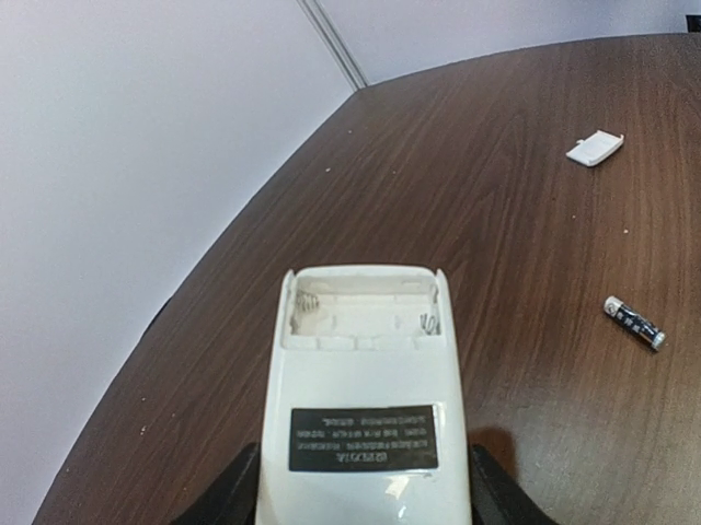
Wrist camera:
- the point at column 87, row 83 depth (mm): 400
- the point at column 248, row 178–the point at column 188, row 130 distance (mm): 137
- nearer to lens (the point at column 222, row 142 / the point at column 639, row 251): point at column 639, row 251
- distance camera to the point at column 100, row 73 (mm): 412
